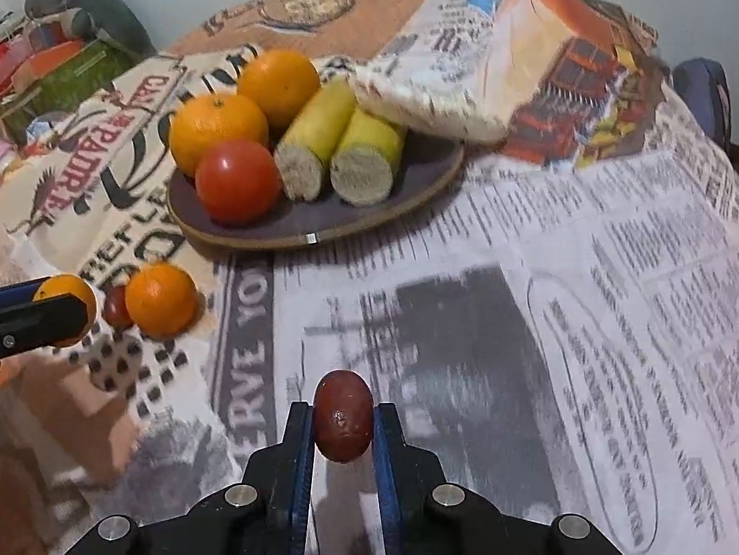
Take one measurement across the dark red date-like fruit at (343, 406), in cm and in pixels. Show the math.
True size ~ 2.8 cm
Edges: (343, 370), (343, 463)
Size in the image = 463 - 370 = 93 px
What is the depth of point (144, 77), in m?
0.426
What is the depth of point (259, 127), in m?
0.243
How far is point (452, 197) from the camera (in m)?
0.220
